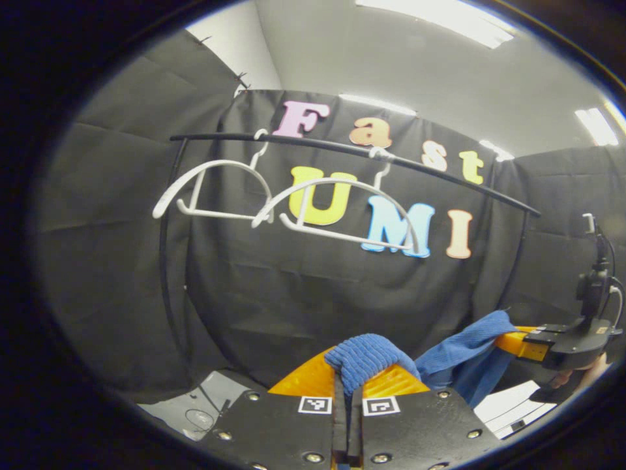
the surface at (191, 115) z-depth	0.751 m
the surface at (469, 159) z-depth	0.961 m
the surface at (279, 286) z-depth	0.962 m
the surface at (234, 107) z-depth	0.944 m
the surface at (426, 252) z-depth	0.960 m
the surface at (375, 154) z-depth	0.341 m
